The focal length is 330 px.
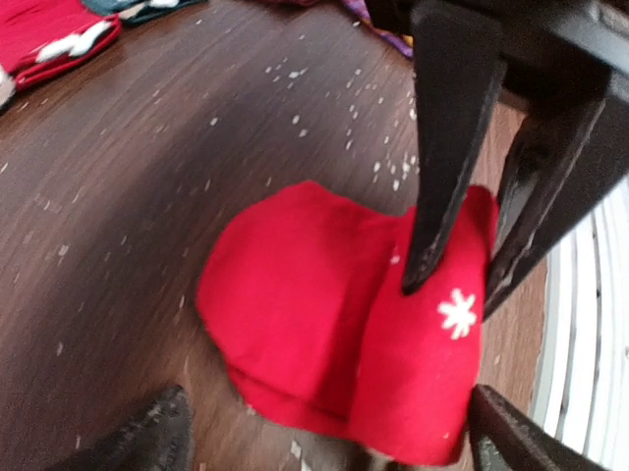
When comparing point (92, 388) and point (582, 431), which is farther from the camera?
point (582, 431)

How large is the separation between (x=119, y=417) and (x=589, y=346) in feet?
0.78

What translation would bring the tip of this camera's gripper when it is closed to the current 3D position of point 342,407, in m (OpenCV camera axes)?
(0.005, 0.000, 0.004)

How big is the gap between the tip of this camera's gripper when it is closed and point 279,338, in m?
0.03

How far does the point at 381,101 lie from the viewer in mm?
189

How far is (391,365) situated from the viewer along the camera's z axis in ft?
0.26

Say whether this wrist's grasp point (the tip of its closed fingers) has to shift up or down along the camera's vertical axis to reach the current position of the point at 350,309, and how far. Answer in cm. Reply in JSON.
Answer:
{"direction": "up", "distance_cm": 3.1}

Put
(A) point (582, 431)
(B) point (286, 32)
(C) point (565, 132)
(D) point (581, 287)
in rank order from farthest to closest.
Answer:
(B) point (286, 32) > (D) point (581, 287) > (A) point (582, 431) > (C) point (565, 132)

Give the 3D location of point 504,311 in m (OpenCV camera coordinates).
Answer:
(0.089, 0.033, 0.144)

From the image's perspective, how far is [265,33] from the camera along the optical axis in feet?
0.64

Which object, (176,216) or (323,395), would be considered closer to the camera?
(323,395)

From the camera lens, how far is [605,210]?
21.7cm

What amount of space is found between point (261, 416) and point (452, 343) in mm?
67

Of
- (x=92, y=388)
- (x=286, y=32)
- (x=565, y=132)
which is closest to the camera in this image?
(x=565, y=132)

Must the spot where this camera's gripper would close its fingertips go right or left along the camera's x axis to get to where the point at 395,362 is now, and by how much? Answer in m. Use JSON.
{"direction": "right", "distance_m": 0.017}

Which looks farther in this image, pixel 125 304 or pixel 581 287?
pixel 581 287

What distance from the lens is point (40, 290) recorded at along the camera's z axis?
9.5cm

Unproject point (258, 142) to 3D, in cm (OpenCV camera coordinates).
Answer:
(-3.1, -4.9, 15.0)

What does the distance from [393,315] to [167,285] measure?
0.263ft

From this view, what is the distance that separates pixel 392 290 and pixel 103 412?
0.10 m

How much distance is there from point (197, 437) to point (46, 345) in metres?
0.07

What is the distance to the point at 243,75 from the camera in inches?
6.69

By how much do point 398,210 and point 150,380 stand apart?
12.6cm

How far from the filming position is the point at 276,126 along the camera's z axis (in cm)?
15.8

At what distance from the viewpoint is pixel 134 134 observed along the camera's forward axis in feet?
0.44

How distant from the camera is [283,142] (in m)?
0.15

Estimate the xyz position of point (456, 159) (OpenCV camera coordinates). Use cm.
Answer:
(2.9, -1.9, 6.8)
